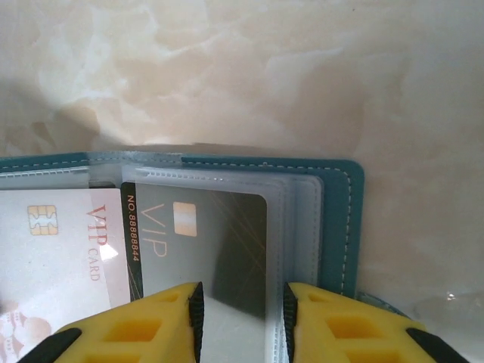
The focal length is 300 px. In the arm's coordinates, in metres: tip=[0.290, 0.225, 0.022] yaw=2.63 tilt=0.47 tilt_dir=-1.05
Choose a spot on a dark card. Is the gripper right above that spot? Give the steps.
Dark card: at (219, 249)
Going straight down, the gripper lands at: (245, 295)
Offset right in the image ~ -0.008 m
Offset up in the image ~ 0.015 m
Image right, in the arm's axes = (cos(yaw), sin(yaw)) = (cos(2.63), sin(2.63)) = (-0.872, 0.490)
Image up, in the arm's axes = (-sin(yaw), cos(yaw)) = (-0.490, -0.872)
Move = offset right * image right + offset up * image up = -0.008 * (-0.872, 0.490) + 0.015 * (-0.490, -0.872) = (0.000, -0.017) m
Target = tip + move = (0.290, 0.225) + (0.000, -0.017) = (0.290, 0.208) m
Length of the move = sqrt(0.000**2 + (-0.017)**2) = 0.017 m
Lined up (within 0.02 m)? 0.017 < 0.02, so yes
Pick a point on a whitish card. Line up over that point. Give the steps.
Whitish card: at (53, 257)
Going straight down, the gripper lands at: (245, 295)
Offset right in the image ~ -0.071 m
Offset up in the image ~ 0.005 m
Image right, in the arm's axes = (cos(yaw), sin(yaw)) = (cos(2.63), sin(2.63)) = (-0.872, 0.490)
Image up, in the arm's axes = (-sin(yaw), cos(yaw)) = (-0.490, -0.872)
Move = offset right * image right + offset up * image up = -0.071 * (-0.872, 0.490) + 0.005 * (-0.490, -0.872) = (0.059, -0.039) m
Target = tip + move = (0.290, 0.225) + (0.059, -0.039) = (0.349, 0.186) m
Length of the move = sqrt(0.059**2 + (-0.039)**2) = 0.071 m
Lined up to begin with (within 0.02 m)? 0.071 >= 0.02, so no
